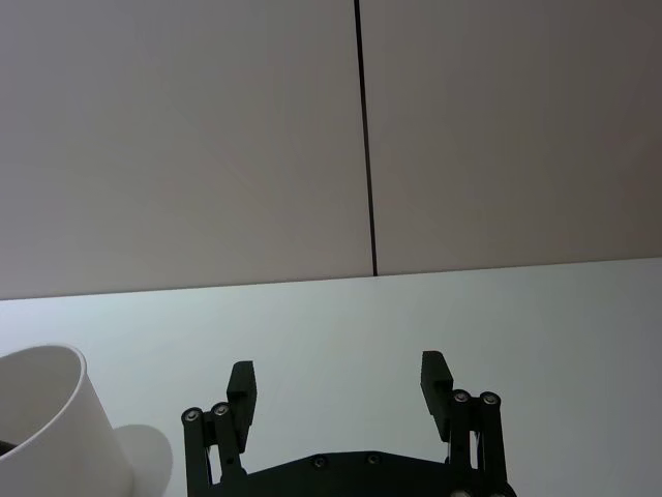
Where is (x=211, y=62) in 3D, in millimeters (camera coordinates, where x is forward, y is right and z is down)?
(355, -103, -163)

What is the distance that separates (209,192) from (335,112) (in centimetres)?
15.7

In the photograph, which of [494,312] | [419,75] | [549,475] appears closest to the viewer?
[549,475]

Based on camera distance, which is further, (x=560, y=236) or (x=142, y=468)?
(x=560, y=236)

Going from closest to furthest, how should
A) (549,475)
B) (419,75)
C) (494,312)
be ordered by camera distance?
(549,475) → (419,75) → (494,312)

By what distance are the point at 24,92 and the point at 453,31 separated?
39.2cm

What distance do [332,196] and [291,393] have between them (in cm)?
19.6

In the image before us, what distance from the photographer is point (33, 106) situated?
386 mm

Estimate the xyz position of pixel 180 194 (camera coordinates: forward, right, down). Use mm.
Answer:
(431, -157, -58)

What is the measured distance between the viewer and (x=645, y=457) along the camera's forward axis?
0.284 metres

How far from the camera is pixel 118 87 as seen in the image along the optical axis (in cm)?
37.2

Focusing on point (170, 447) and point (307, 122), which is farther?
point (307, 122)

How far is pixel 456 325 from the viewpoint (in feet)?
1.288

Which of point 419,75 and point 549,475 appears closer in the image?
point 549,475

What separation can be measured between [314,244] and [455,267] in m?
0.161

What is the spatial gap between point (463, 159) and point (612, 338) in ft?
0.688

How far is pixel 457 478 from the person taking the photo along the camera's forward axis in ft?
0.357

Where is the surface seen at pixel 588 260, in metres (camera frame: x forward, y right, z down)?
(0.448, 0.287, 0.013)

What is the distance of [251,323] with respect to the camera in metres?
0.425

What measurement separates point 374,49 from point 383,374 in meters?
0.278

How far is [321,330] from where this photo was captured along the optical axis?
40.7 cm

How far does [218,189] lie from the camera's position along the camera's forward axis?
1.395 feet

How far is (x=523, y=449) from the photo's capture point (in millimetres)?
294
